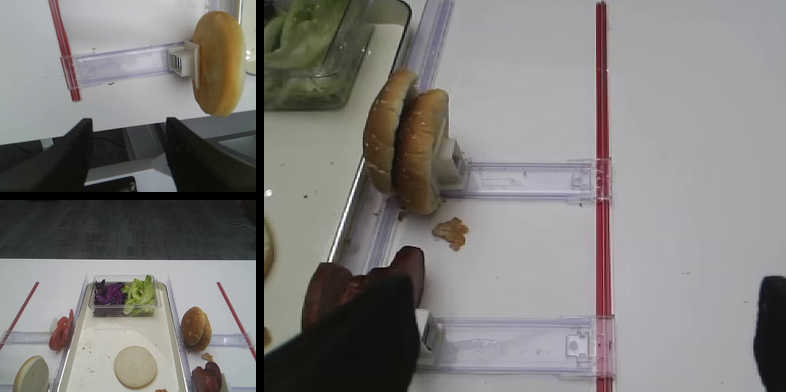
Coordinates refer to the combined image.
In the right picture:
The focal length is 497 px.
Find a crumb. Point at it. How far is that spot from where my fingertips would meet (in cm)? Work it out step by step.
Where the fingertips would meet: at (586, 314), depth ≈ 11.9 cm
Crumb: at (449, 233), depth ≈ 35.7 cm
Forward = object depth - fingertip depth = 35.7 - 11.9 = 23.8 cm
Right of the fingertips ≈ -9.9 cm
Down from the fingertips ≈ 0.8 cm
Distance = sqrt(forward^2 + right^2 + down^2) = sqrt(23.8^2 + (-9.9)^2 + 0.8^2) = 25.8 cm
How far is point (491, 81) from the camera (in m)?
0.442
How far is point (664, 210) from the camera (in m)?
0.369
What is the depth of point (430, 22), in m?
0.481
